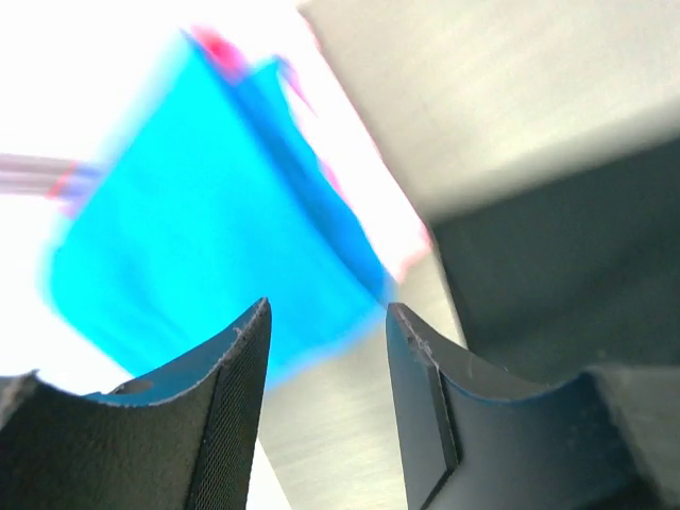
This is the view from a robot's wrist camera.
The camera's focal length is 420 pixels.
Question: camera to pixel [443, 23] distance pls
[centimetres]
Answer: 27.7 cm

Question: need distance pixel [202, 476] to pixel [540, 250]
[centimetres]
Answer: 24.9 cm

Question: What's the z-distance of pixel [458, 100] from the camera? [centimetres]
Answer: 27.8 cm

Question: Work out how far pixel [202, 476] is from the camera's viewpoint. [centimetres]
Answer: 7.1 cm

